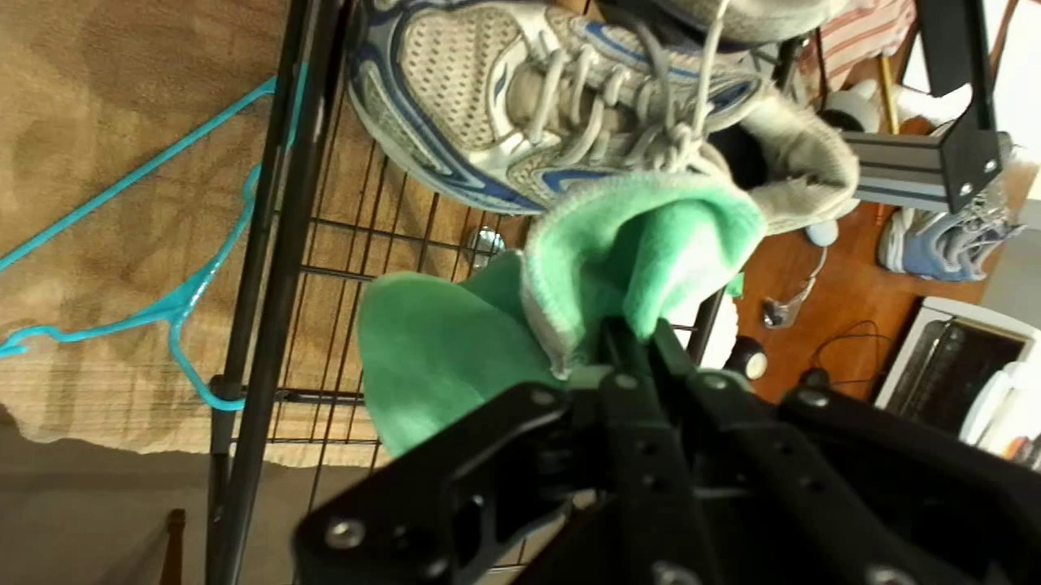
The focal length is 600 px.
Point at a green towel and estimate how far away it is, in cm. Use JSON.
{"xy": [641, 244], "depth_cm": 16.3}
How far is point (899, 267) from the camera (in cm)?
101.0
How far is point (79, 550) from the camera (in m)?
1.383
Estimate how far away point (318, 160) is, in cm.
28.8
